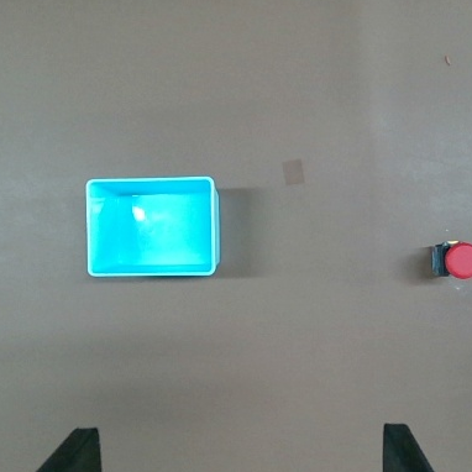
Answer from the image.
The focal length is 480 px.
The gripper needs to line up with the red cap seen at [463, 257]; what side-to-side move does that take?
right 21 cm
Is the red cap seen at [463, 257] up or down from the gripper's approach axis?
up
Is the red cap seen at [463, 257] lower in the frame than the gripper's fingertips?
no
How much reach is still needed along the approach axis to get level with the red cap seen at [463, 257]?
34 cm
